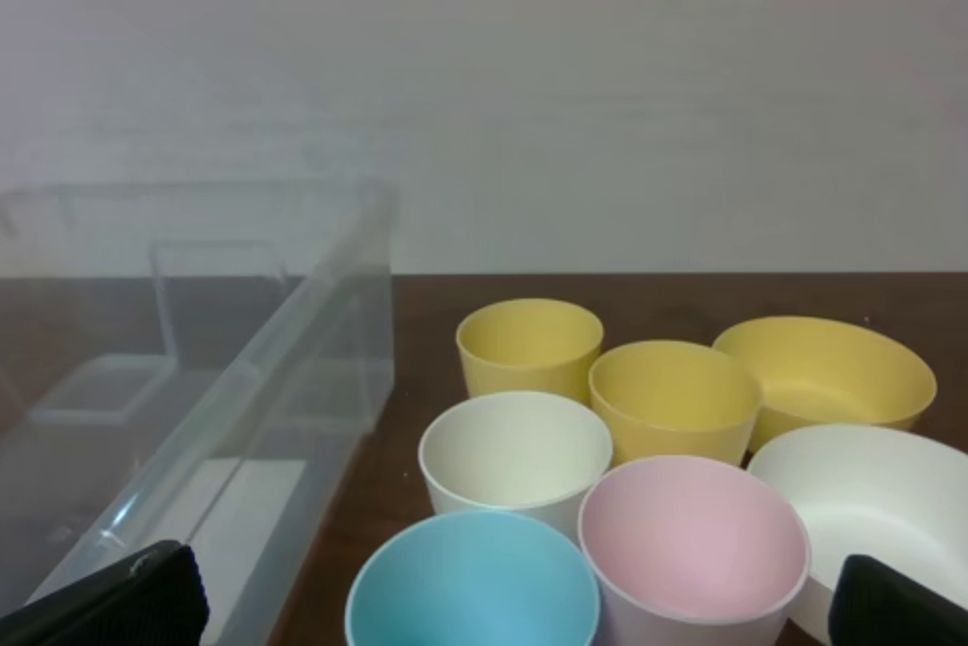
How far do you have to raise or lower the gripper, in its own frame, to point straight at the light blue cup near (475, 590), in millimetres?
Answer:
107 down
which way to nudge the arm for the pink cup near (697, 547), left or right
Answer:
right
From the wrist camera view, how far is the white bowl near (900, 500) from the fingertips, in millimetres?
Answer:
301
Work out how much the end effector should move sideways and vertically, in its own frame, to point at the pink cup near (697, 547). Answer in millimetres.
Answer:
74 right and 103 down
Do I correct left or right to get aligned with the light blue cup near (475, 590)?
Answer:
left
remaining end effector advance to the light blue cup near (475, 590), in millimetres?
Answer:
115
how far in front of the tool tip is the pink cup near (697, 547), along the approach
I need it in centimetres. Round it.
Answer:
14
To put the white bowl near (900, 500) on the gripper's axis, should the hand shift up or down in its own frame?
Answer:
down
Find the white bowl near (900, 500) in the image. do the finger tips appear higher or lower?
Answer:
lower
